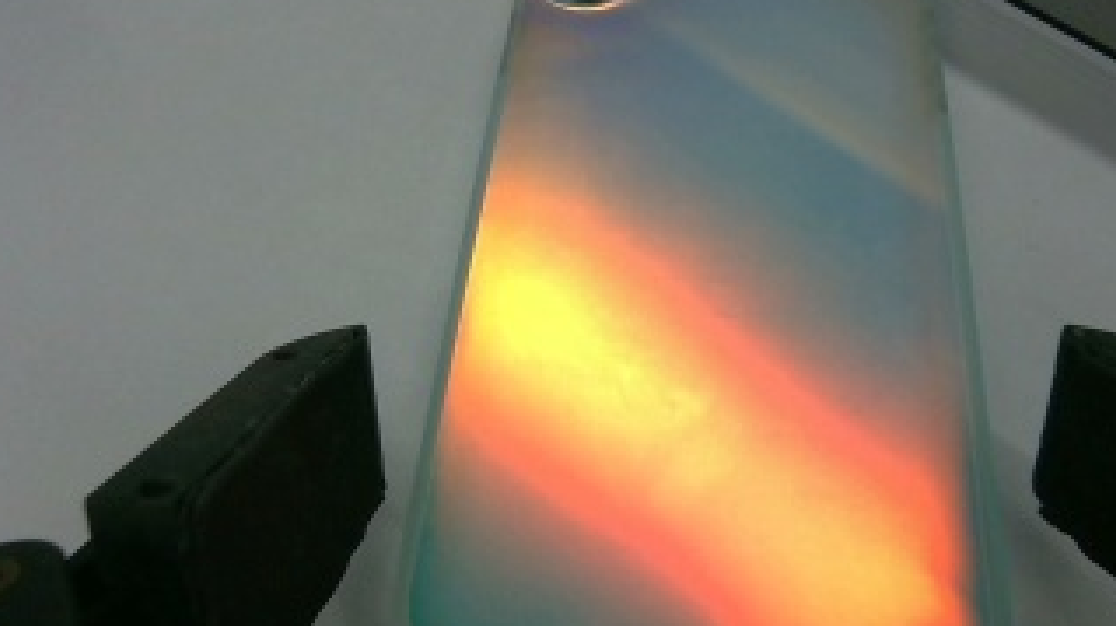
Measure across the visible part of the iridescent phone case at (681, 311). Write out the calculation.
True size ≈ 7.8 cm
Endpoints: (456, 311), (967, 311)
Size in pixels = 967 − 456 = 511 px
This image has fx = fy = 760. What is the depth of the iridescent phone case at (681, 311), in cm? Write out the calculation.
Depth = focal length × true size ÷ size in pixels = 760 × 7.8 ÷ 511 = 11.6 cm
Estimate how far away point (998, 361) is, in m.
0.114
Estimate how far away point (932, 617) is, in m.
0.097
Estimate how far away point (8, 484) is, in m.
0.106
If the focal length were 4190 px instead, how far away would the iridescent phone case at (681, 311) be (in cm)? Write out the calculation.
Depth = focal length × true size ÷ size in pixels = 4190 × 7.8 ÷ 511 = 64.0 cm
